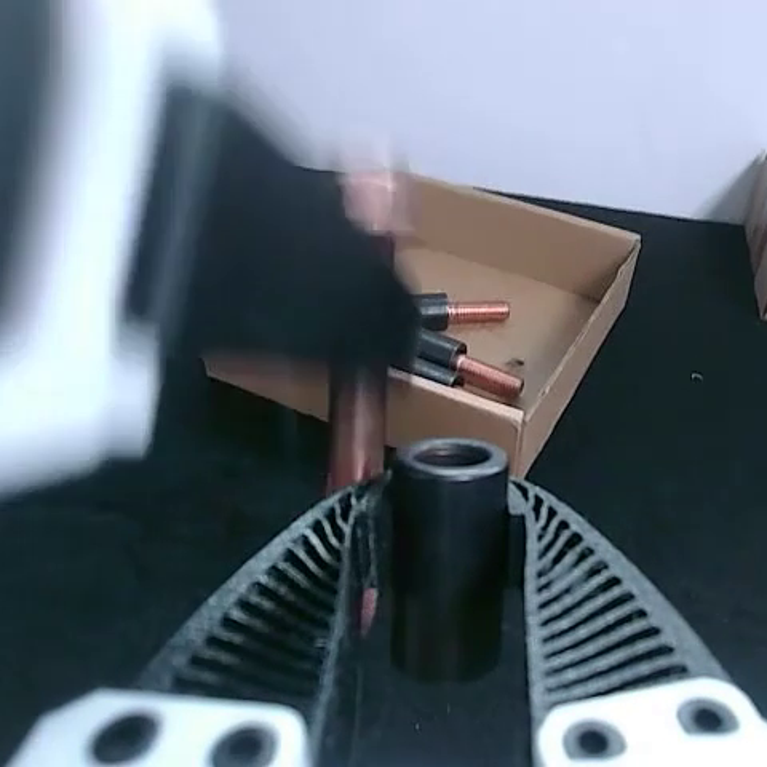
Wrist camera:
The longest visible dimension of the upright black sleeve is 1.7 inches.
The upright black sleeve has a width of 0.8 inches.
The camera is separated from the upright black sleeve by 4.8 inches.
